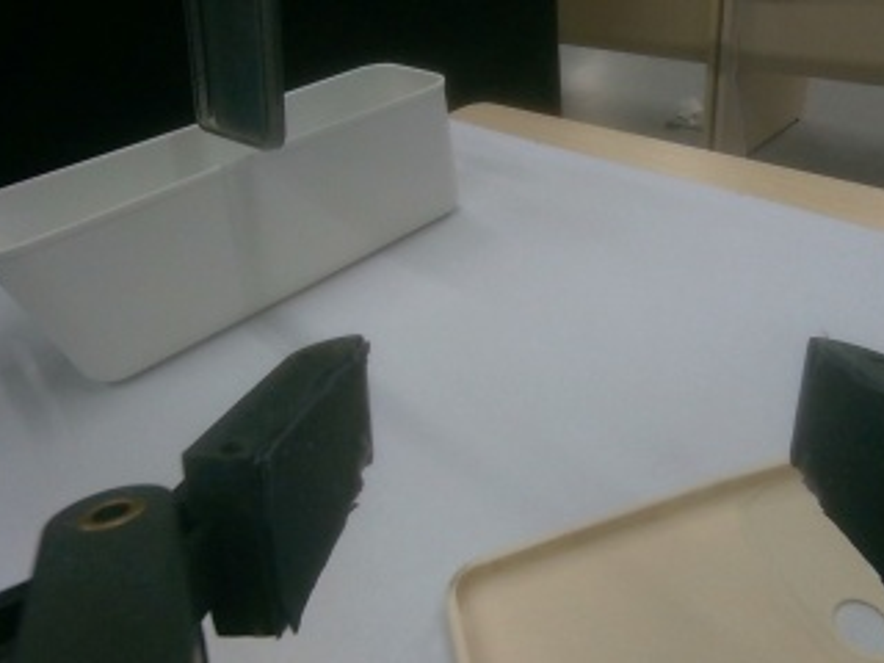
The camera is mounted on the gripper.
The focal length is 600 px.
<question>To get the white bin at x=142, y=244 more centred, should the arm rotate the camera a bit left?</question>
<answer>yes</answer>
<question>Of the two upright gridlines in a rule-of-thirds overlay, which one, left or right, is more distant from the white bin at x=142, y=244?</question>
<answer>right</answer>
